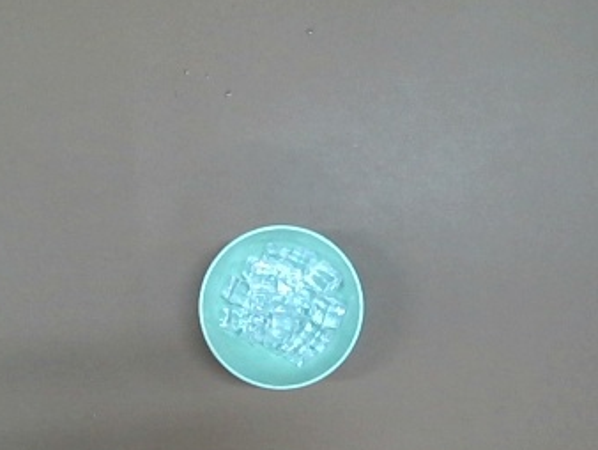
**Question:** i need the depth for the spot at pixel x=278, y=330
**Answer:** 0.586 meters.

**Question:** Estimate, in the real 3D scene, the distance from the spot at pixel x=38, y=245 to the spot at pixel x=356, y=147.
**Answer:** Estimated: 0.294 meters.

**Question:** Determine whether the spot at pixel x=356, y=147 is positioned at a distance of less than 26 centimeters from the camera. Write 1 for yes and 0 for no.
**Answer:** 0

